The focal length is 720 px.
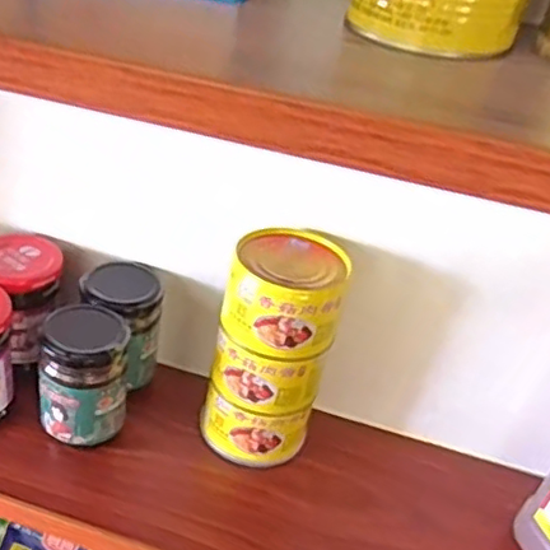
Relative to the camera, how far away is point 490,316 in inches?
19.35

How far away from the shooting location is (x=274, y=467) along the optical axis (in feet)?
1.603

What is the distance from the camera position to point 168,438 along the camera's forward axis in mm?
498

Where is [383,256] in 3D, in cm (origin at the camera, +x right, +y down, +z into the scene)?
(6.7, -0.9, 48.8)

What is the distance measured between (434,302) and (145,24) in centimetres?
24.8

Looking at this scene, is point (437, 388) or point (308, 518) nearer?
point (308, 518)

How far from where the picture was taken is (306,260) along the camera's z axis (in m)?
0.453

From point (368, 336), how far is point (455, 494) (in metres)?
0.129

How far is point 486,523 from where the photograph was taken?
1.630 ft

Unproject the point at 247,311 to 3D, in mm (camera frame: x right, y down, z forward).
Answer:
(-17, 23, 432)

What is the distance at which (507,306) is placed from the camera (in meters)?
0.486

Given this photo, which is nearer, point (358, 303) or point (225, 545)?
point (225, 545)

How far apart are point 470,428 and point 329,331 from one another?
157mm

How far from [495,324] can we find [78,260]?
0.295 m

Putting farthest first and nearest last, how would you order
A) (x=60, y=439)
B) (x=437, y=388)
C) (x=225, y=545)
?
1. (x=437, y=388)
2. (x=60, y=439)
3. (x=225, y=545)

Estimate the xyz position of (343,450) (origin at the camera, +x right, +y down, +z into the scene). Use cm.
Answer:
(4.9, 12.9, 52.8)

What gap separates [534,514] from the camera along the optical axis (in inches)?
18.09

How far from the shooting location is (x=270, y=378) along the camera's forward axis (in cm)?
44.7

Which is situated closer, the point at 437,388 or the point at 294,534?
the point at 294,534

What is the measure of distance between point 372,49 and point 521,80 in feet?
0.209

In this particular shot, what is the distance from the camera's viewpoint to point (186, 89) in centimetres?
27.1

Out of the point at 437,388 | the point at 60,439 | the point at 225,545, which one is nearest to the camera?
the point at 225,545
